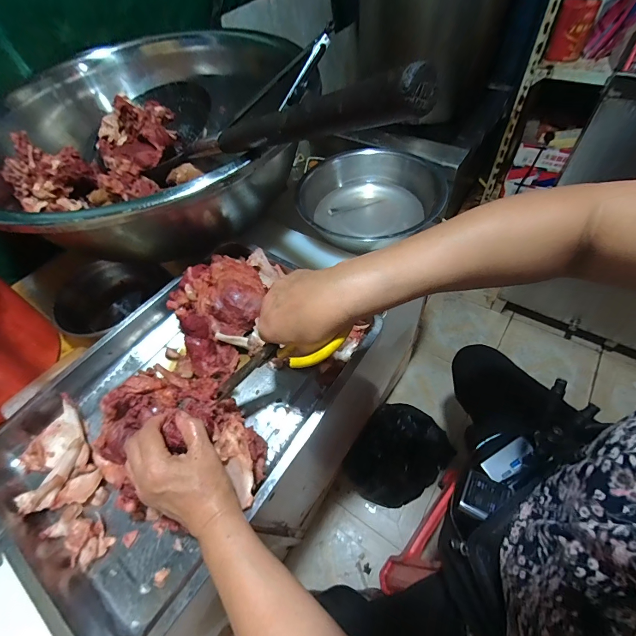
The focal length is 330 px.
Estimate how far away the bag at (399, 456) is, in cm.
97.3
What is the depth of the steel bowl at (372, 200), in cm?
64.0
